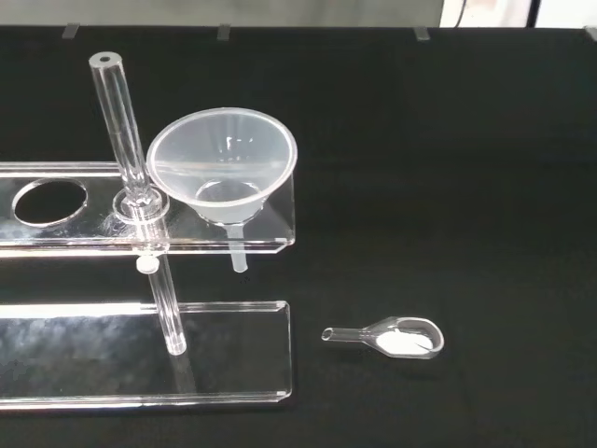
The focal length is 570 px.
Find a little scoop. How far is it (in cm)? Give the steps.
Location: (415, 338)
Endpoints: (322, 333), (443, 339)
Size in the image = √((443 - 322)² + (339 - 333)²) = 121 px
Actual size ≈ 10.7 cm
Distance from the camera = focal length · actual size / size in the image = 570 · 10.7 / 121 = 50.4 cm
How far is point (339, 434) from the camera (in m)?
0.456
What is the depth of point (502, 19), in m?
1.484
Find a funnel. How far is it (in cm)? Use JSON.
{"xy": [220, 159], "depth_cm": 39.2}
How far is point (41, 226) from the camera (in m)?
0.356
